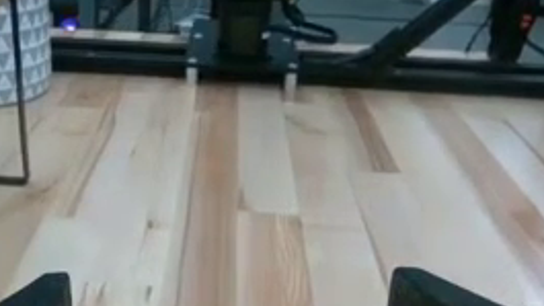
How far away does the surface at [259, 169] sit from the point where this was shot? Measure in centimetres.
roughly 54.0 cm
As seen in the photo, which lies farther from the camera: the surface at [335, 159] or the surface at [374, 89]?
the surface at [374, 89]
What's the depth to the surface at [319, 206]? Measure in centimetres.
roughly 49.1 cm
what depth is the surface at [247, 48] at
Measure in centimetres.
roughly 73.0 cm
